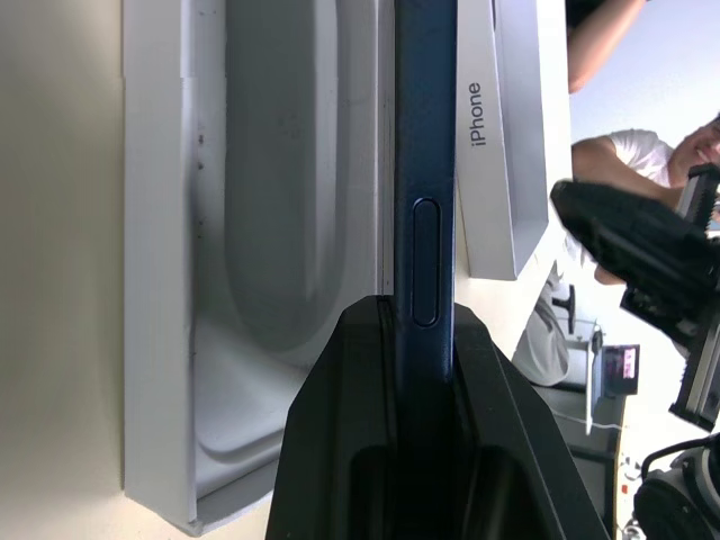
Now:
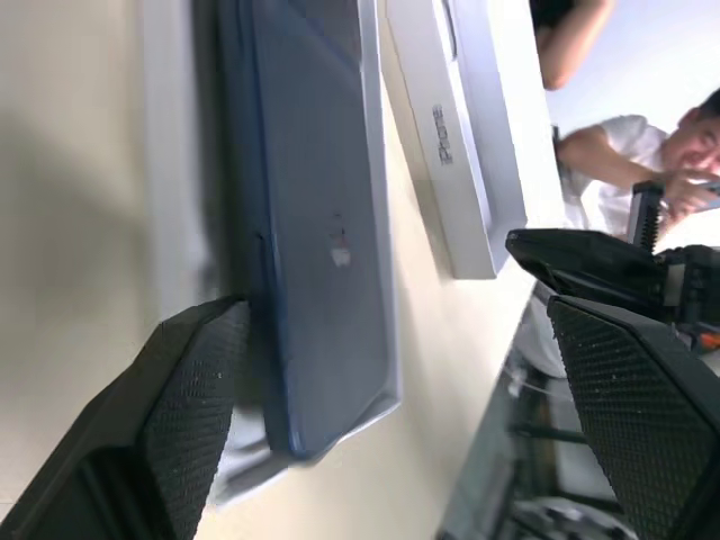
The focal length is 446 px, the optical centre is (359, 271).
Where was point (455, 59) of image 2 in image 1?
[494, 31]
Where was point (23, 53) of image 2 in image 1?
out of view
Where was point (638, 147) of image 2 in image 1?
[646, 161]
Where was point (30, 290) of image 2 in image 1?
out of view
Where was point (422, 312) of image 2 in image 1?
hidden
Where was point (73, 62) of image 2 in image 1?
out of view
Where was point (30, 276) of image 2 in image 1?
out of view
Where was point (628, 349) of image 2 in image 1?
on the gripper
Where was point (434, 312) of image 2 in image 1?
hidden
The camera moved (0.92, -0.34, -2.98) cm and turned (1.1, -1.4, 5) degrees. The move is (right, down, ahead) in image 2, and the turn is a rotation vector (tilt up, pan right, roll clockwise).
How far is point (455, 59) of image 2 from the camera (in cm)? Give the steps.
Match in image 1: (494, 31)
Lens distortion: small
With the camera's turn undone = (494, 31) rotated by (-1.1, 1.4, -5) degrees = (483, 29)
Parallax in y = 29 - 59 = -30 px
Pixels from centre = 29 - 271 = -242 px
Depth = (focal length · move down - pixels from centre · move ahead) / parallax = (446 · (-0.34) - (-242) · (-2.98)) / (-30) = (-151.64 - 721.16) / (-30) = -872.8 / (-30) = 29.1 cm
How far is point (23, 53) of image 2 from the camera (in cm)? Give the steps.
Match in image 1: out of view, so can't triangulate
Depth by eye ≈ 9.1 cm
